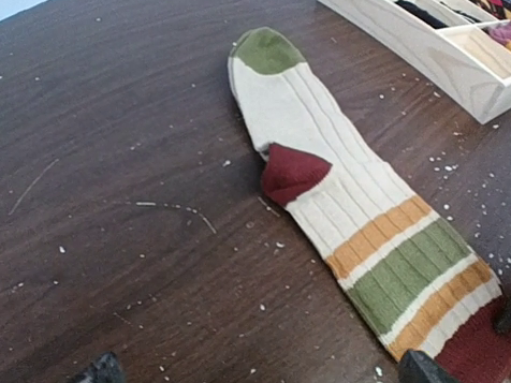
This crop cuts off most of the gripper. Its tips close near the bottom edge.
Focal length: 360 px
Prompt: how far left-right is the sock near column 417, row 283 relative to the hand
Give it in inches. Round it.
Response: right 3 inches

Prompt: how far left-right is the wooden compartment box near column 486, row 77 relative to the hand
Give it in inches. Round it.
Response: right 8 inches

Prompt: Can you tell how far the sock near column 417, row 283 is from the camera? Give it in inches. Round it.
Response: 7 inches

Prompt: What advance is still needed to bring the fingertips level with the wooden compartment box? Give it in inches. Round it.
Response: 9 inches

